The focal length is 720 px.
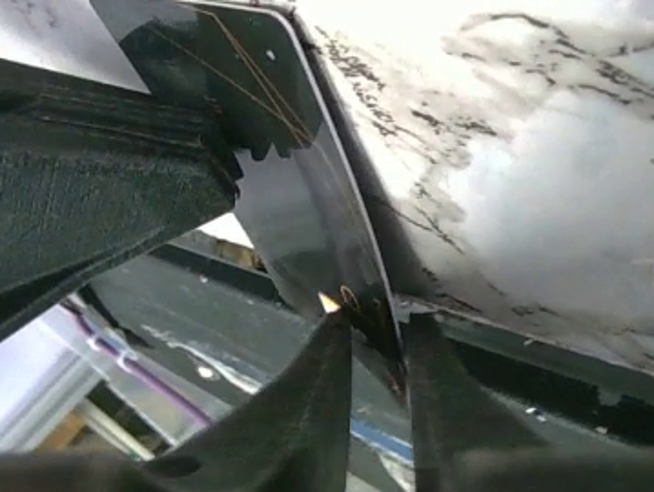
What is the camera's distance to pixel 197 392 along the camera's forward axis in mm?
413

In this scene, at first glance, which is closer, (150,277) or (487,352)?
(487,352)

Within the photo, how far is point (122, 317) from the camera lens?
37.4cm

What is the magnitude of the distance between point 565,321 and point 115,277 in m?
0.25

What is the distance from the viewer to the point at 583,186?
0.08 m

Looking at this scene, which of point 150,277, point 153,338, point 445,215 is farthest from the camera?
point 153,338

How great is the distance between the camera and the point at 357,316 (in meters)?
0.15

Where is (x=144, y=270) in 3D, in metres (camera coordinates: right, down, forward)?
(-0.068, 0.009, 0.281)

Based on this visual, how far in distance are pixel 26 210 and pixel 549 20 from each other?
8.5 centimetres

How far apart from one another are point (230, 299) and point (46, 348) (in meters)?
0.58

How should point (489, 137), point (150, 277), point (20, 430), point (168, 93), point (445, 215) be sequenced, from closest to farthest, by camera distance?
point (489, 137), point (445, 215), point (168, 93), point (150, 277), point (20, 430)

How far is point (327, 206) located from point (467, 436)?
0.179 ft

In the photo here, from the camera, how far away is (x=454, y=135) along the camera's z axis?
0.300 feet

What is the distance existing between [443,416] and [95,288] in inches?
12.16

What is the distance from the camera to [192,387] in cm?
41.2

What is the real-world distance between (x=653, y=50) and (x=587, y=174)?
2.1cm

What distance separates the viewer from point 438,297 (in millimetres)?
131

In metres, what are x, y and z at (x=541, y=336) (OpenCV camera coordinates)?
(0.036, 0.015, 0.116)

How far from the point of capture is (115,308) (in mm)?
368

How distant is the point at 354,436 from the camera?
9.66 inches

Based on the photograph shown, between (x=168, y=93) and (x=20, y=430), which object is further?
(x=20, y=430)

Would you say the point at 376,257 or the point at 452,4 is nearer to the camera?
the point at 452,4

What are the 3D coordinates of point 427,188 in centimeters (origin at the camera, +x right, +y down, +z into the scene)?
(1.5, -0.9, 10.5)
